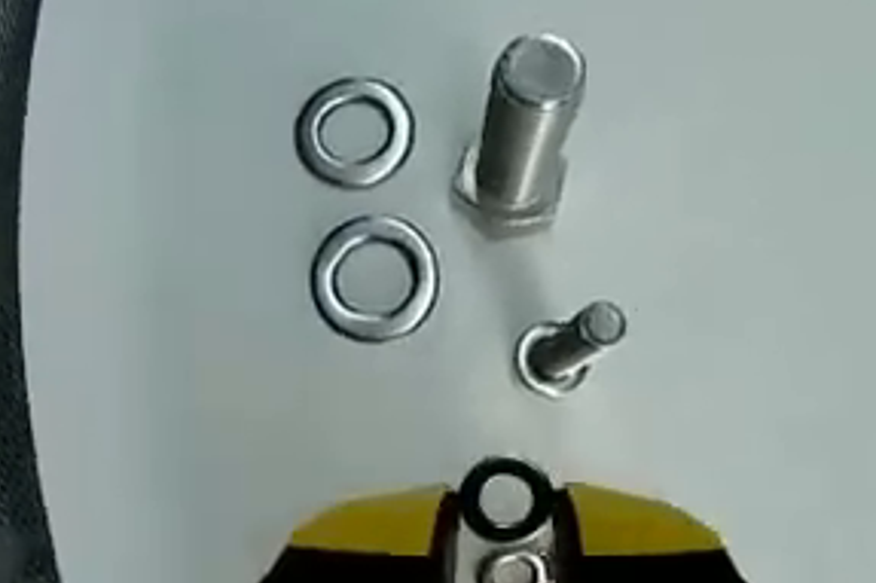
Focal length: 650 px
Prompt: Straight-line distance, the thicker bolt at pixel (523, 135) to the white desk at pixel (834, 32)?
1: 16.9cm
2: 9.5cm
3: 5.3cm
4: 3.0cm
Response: 1

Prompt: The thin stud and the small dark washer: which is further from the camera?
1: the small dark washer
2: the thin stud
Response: 1

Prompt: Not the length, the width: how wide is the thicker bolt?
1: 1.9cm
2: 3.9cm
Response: 1

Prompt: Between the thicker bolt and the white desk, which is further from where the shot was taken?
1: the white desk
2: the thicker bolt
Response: 1

